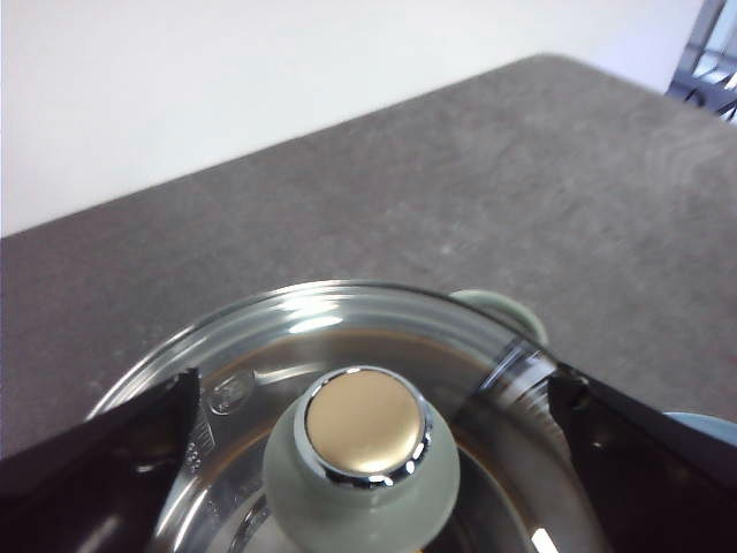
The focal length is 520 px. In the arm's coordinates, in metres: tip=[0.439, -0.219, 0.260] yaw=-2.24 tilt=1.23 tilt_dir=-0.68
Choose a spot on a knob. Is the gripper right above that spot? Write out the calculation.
Knob: pixel (362, 455)
Going straight down, the gripper lands at: (374, 490)
Error right in the picture ≈ -0.004 m
Error up in the picture ≈ 0.010 m
Picture right, in the arm's axes = (cos(yaw), sin(yaw)) = (cos(-2.24), sin(-2.24)) = (-0.620, -0.784)
Picture up, in the arm's axes = (-sin(yaw), cos(yaw)) = (0.784, -0.620)
Move = error right * picture right + error up * picture up = -0.004 * (-0.620, -0.784) + 0.010 * (0.784, -0.620) = (0.010, -0.003) m
Goal = tip + move = (0.439, -0.219) + (0.010, -0.003) = (0.449, -0.222) m
Distance to move = sqrt(0.010^2 + (-0.003)^2) = 0.010 m
Lined up (within 0.02 m)? 0.010 < 0.02, so yes
